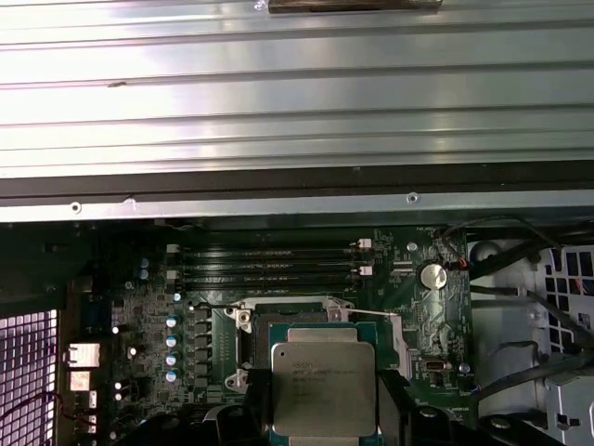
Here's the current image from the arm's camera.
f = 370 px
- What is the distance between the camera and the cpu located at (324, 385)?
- 15.1 cm
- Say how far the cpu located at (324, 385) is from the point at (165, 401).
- 19.2 cm
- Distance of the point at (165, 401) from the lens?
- 28.7 cm
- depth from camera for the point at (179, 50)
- 33.5 cm
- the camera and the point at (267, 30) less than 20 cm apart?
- No
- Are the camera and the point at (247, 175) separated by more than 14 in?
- No
